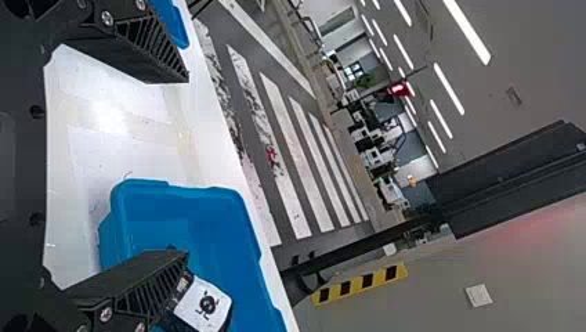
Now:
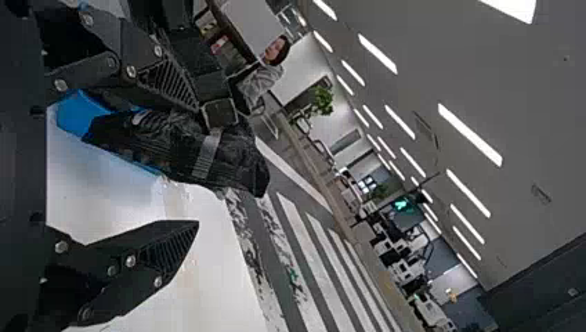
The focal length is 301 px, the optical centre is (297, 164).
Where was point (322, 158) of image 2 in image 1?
[310, 38]
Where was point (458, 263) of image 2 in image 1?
[424, 154]
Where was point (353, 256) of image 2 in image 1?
[329, 140]
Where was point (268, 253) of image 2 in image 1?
[250, 132]
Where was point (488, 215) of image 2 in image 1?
[462, 112]
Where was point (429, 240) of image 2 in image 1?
[403, 131]
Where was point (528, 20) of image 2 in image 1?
out of view
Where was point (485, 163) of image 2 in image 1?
[473, 60]
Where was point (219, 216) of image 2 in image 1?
[204, 91]
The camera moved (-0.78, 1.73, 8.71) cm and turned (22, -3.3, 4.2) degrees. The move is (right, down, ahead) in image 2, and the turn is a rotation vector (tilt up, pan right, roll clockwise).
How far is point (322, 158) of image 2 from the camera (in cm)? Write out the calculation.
In image 1: (310, 38)
Lens distortion: small
Corrected for the turn = (310, 38) rotated by (-22, 3.3, -4.2) degrees = (321, 159)
Shift in x = 321 - 322 = -1 px, too small to triangulate
Depth by eye ≈ 794.1 cm
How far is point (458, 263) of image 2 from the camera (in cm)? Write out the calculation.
In image 1: (424, 154)
Lens distortion: small
Corrected for the turn = (424, 154) rotated by (-22, 3.3, -4.2) degrees = (457, 264)
Shift in x = 457 - 458 = -1 px, too small to triangulate
Depth by eye ≈ 899.0 cm
